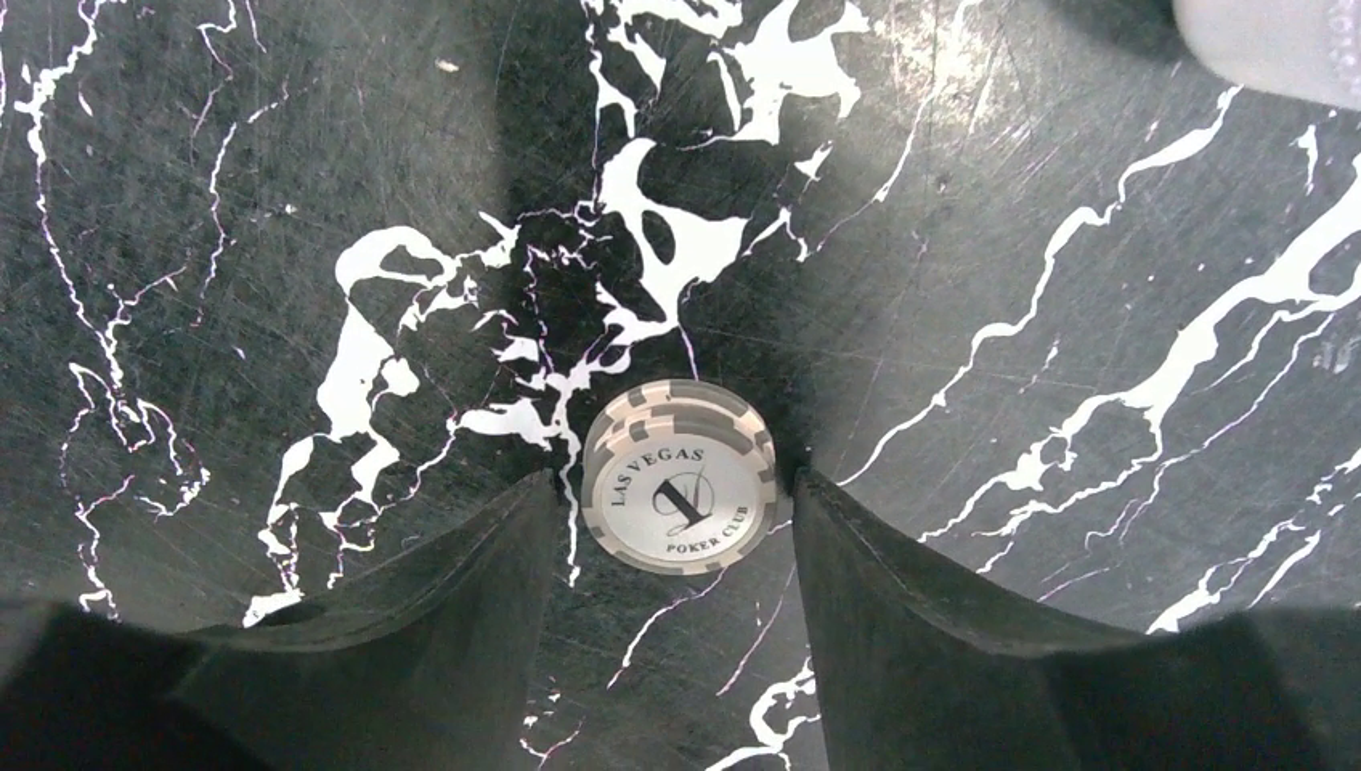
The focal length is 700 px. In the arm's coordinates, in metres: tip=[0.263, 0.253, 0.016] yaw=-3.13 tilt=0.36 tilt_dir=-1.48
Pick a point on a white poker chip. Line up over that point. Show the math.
White poker chip: pixel (678, 489)
Going straight down, the gripper lands at: (672, 481)
Error right in the image ≈ 0.002 m
Error up in the image ≈ 0.011 m
Image right, in the arm's axes = (cos(yaw), sin(yaw)) = (cos(-3.13), sin(-3.13)) = (-1.000, -0.012)
Image up, in the arm's axes = (-sin(yaw), cos(yaw)) = (0.012, -1.000)
Move = error right × image right + error up × image up = 0.002 × (-1.000, -0.012) + 0.011 × (0.012, -1.000) = (-0.002, -0.011) m
Target = tip + move = (0.263, 0.253) + (-0.002, -0.011) = (0.261, 0.242) m
Length of the move = √((-0.002)² + (-0.011)²) = 0.011 m
Lined up to begin with (within 0.02 m)? 0.011 < 0.02, so yes
